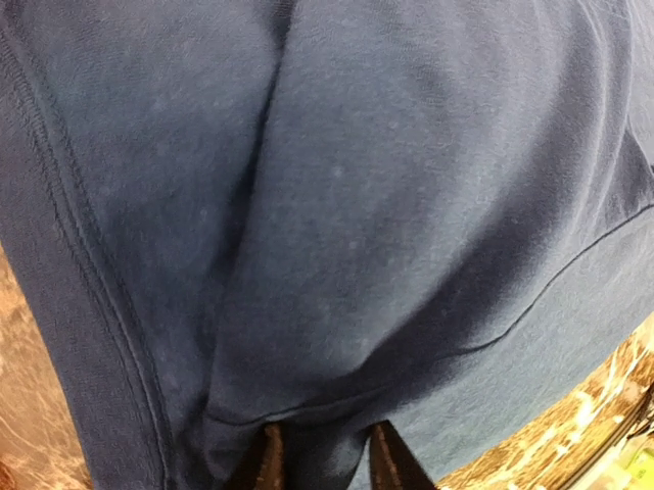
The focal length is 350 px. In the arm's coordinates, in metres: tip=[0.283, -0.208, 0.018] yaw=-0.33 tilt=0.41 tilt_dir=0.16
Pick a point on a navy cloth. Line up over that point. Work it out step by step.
Navy cloth: pixel (328, 218)
Going straight down, the gripper lands at: (326, 431)
Error right in the picture ≈ 0.001 m
Error up in the picture ≈ 0.063 m
Picture right, in the arm's axes = (cos(yaw), sin(yaw)) = (cos(-0.33), sin(-0.33)) = (0.946, -0.324)
Picture up, in the arm's axes = (-sin(yaw), cos(yaw)) = (0.324, 0.946)
Move = error right × picture right + error up × picture up = 0.001 × (0.946, -0.324) + 0.063 × (0.324, 0.946) = (0.021, 0.059) m
Target = tip + move = (0.283, -0.208) + (0.021, 0.059) = (0.304, -0.149) m
Distance to move = √(0.021² + 0.059²) = 0.063 m
Lined up before moving (within 0.02 m)? 0.063 ≥ 0.02, so no
